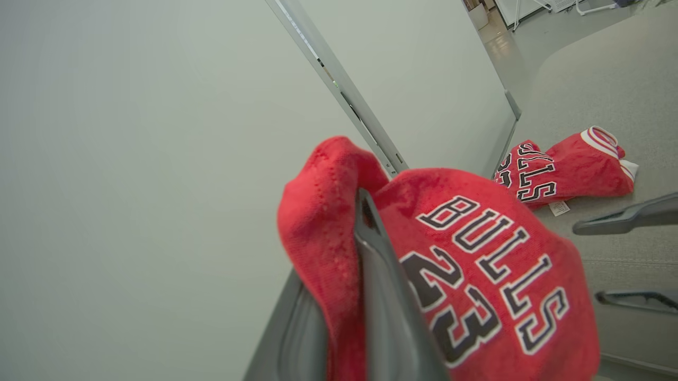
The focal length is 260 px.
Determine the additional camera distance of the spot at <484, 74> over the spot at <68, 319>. 88.2 centimetres
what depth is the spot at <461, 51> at 111.2 centimetres
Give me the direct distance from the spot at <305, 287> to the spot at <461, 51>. 132.4 centimetres
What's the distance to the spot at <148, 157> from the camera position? 41.0 centimetres
